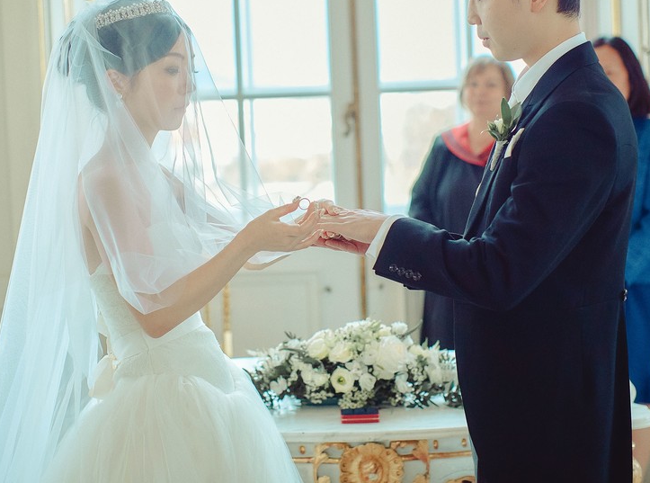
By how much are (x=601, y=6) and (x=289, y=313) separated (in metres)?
1.96

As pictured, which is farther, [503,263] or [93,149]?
[93,149]

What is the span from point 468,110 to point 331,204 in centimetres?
163

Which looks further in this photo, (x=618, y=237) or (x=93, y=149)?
(x=93, y=149)

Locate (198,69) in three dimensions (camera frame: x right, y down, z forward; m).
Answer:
(-0.29, -0.40, 1.93)

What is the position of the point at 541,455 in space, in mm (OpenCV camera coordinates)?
(402, 398, 1570)

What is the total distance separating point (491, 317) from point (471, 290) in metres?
0.14

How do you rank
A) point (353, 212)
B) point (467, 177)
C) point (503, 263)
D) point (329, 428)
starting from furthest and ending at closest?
point (467, 177), point (329, 428), point (353, 212), point (503, 263)

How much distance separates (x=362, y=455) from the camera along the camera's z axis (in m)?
2.20

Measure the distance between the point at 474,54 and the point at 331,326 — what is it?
4.56ft

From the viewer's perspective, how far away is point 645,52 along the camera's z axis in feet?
11.4

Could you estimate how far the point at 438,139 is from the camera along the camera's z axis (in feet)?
11.1

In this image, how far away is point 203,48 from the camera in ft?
12.2

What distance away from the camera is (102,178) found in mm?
1759

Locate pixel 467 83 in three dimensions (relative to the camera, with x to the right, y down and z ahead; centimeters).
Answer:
(57, -63, 336)

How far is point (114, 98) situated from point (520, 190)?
35.7 inches

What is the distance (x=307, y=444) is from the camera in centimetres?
220

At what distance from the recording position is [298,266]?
3778 millimetres

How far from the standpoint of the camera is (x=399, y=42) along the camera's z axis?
377 centimetres

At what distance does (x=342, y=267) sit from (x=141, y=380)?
2029 millimetres

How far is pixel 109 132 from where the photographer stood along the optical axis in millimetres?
1798

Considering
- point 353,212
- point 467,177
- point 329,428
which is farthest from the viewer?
point 467,177

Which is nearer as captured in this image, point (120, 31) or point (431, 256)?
point (431, 256)
